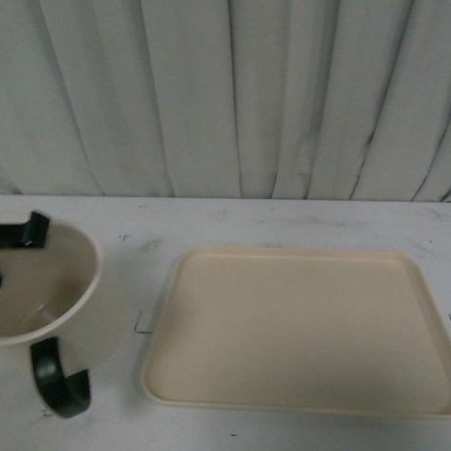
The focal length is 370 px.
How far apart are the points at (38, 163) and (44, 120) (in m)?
0.087
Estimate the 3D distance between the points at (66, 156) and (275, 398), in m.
0.434
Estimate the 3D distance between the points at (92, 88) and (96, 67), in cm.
2.7
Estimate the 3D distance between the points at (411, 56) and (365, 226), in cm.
24.6
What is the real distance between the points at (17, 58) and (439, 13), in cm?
50.4
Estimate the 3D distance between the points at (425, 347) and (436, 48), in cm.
35.6
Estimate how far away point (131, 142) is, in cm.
53.2
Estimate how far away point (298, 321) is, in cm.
29.8
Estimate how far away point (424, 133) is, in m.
0.528
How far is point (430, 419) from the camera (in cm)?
31.6
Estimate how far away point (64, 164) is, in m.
0.529
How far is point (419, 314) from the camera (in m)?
0.410
